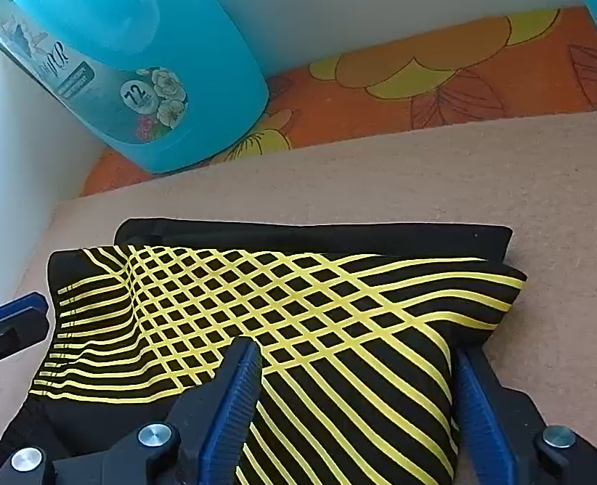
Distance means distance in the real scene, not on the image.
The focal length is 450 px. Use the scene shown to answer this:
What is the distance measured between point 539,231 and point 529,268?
0.043 ft

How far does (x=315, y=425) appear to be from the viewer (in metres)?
0.120

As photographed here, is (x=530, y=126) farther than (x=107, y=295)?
No

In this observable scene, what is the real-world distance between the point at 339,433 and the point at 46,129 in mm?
475

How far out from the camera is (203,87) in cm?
25.0

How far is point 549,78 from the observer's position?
0.512 ft

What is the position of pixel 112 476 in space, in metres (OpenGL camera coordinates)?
(-0.034, -0.041, -0.066)

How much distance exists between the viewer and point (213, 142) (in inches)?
11.03

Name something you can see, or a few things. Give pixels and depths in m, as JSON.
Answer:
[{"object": "pants", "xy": [310, 301], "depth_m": 0.149}]

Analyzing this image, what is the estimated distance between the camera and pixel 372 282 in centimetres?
13.9

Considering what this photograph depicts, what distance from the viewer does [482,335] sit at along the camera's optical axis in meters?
0.113

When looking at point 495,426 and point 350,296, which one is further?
point 350,296

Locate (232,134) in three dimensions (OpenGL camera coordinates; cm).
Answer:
(-4.2, 6.8, -27.7)

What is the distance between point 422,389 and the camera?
10.8 centimetres

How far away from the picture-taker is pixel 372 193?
17.6 centimetres

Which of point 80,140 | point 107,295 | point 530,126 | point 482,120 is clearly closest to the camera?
point 530,126

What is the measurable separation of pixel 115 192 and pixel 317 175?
0.773 feet

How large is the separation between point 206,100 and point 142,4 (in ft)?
0.232
